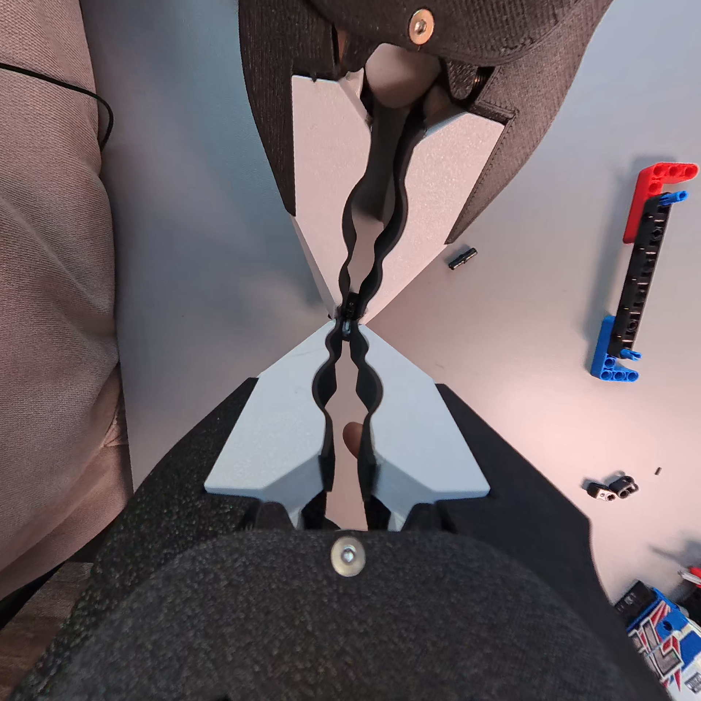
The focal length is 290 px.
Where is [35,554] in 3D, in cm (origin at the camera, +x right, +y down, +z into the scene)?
(-19.8, 12.8, 18.5)

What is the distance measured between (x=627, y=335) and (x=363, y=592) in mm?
203

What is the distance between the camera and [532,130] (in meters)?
0.089

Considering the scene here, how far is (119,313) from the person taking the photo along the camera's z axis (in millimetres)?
185

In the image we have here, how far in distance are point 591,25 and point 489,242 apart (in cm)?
10.2

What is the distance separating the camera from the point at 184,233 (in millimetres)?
174

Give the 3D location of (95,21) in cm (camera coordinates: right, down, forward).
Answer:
(-13.0, -16.7, 15.0)

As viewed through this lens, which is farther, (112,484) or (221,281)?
(112,484)

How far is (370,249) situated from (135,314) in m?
0.153

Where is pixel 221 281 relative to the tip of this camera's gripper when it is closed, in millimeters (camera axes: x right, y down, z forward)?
(-79, -28, 27)

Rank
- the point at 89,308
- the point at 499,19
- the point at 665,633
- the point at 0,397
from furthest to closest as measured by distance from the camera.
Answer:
the point at 665,633, the point at 89,308, the point at 0,397, the point at 499,19

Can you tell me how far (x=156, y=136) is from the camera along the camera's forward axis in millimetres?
162

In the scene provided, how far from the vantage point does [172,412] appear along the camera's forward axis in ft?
0.657

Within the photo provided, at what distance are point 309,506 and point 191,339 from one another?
14.2 cm

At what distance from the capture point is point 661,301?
0.176m

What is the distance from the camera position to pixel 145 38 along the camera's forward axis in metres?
0.151

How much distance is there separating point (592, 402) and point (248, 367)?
226 millimetres

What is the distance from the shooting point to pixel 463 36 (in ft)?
0.236

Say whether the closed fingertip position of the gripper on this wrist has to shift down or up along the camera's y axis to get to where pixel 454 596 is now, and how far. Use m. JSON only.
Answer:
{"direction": "down", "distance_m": 0.052}

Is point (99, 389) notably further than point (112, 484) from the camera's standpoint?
No

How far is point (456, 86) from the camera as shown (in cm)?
8.1

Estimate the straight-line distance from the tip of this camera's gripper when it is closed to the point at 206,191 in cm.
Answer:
11.3

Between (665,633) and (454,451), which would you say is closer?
(454,451)

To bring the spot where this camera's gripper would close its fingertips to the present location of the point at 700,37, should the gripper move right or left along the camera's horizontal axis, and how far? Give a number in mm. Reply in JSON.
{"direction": "right", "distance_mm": 173}

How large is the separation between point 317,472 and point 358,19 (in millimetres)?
108

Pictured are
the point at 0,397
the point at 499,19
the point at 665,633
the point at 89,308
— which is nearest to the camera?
the point at 499,19

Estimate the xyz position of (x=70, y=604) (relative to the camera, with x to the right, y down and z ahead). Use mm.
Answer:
(-1126, 1023, 1184)
